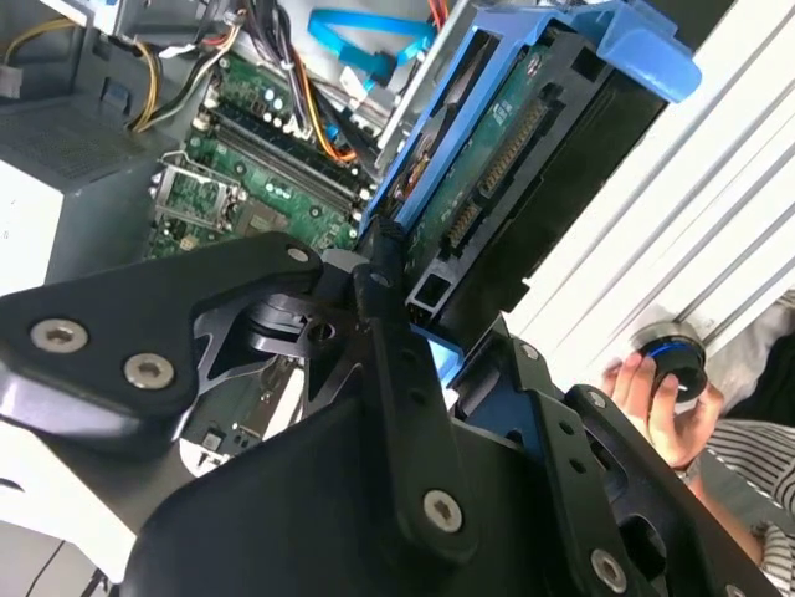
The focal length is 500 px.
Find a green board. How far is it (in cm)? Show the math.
Position in the image: (498, 121)
Edges: (406, 268), (544, 48)
Size in the image = √((544 − 406)² + (268 − 48)²) = 260 px
Actual size ≈ 6.2 cm
Distance = focal length × actual size ÷ size in the image = 500 × 6.2 ÷ 260 = 11.9 cm
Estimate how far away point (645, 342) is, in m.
0.478
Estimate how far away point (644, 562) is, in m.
0.091
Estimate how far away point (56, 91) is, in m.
0.396
